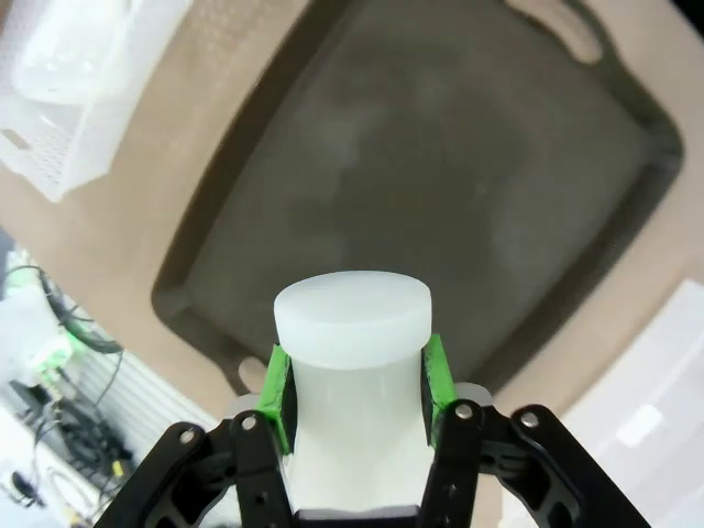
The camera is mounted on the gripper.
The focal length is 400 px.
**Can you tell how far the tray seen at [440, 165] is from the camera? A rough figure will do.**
Looks like 27 cm.

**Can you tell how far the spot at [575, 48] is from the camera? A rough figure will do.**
Looks like 22 cm.

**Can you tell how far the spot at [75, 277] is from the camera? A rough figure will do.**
Looks like 36 cm.

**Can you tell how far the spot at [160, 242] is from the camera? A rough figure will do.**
Looks like 33 cm.

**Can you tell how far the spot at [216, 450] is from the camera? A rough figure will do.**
Looks like 10 cm.

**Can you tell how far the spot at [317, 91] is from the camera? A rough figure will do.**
Looks like 27 cm.

